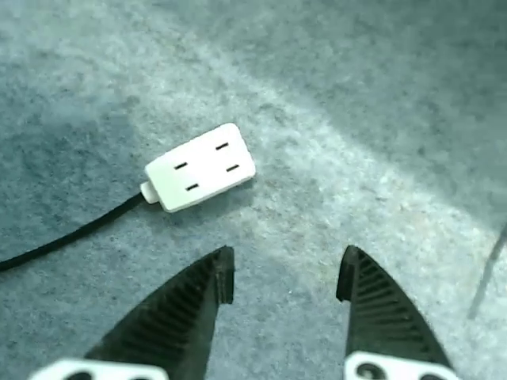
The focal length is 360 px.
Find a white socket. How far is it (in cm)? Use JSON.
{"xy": [203, 169], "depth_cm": 17.2}
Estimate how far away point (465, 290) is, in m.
0.200
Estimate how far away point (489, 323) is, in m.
0.201
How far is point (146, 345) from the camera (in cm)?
7.9
